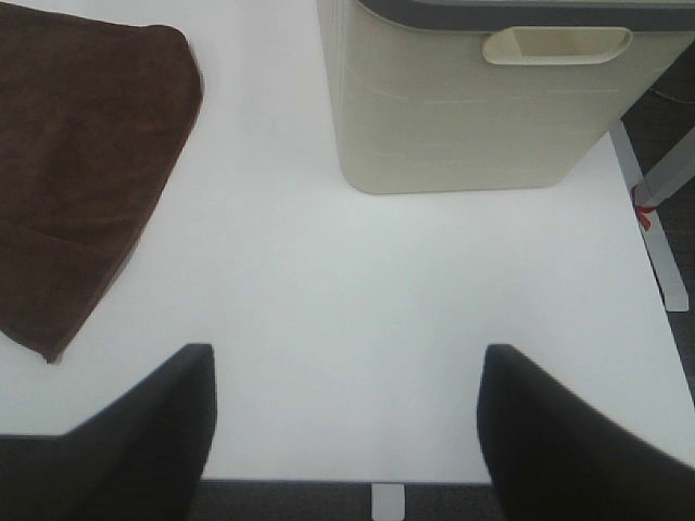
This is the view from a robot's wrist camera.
the depth at the cream bin at (489, 109) in centimeters? 37.8
what depth is pixel (320, 164) at
In centimeters, please. 50.2
Looking at this photo, what's the depth of pixel (598, 131) in centimeters? 41.9
Distance of pixel (610, 441) relative to pixel (598, 131) in centimeters? 38.9
Which one is closer to the lens, pixel (610, 441) or pixel (43, 369), in this image? pixel (610, 441)
